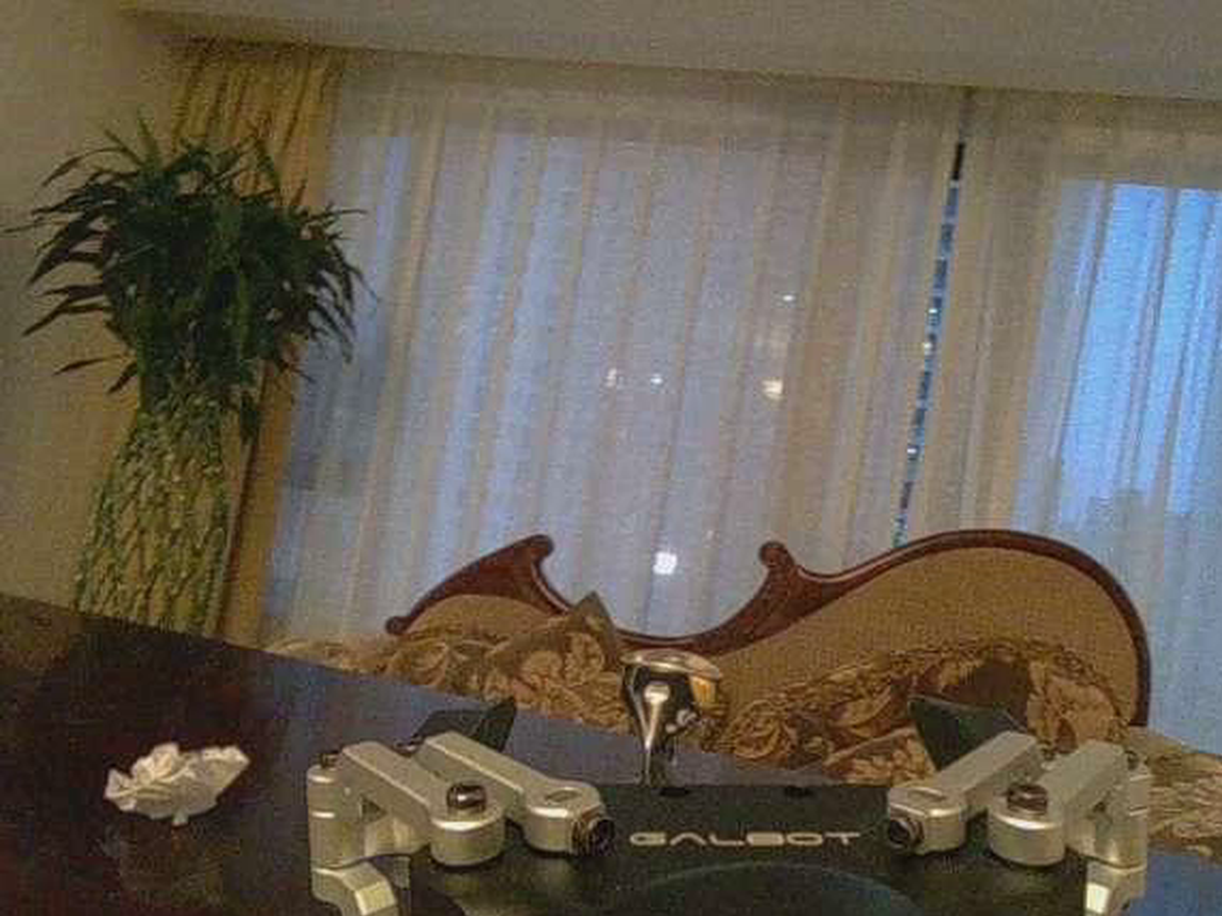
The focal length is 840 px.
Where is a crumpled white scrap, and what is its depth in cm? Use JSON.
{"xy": [176, 780], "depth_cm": 36.0}
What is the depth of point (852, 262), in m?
2.519
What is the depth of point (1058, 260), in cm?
242.4
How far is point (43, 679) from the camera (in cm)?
55.2
